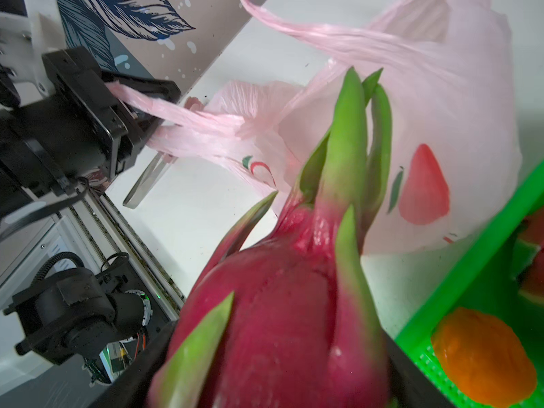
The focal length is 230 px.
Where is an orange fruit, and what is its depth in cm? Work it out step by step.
Pixel: (482, 356)
Opposite edges: (448, 377), (518, 338)
Apparent size = sqrt((518 - 448)**2 + (377 - 338)**2) = 80 px
Physical size ~ 6.7 cm
Distance from the camera = focal length * physical size / apparent size = 230 * 6.7 / 80 = 19.3 cm
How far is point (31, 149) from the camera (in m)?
0.156
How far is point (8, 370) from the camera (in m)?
0.214
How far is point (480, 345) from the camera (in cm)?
19.9
